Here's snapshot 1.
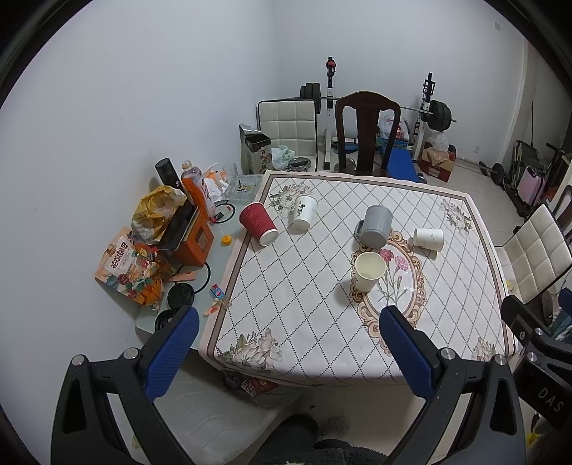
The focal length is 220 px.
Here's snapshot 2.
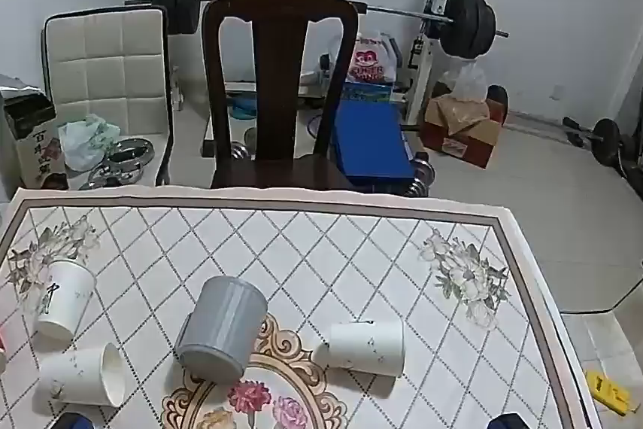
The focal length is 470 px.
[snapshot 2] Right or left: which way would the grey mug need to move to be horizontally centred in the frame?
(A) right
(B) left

A

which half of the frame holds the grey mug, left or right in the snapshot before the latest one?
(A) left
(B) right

B

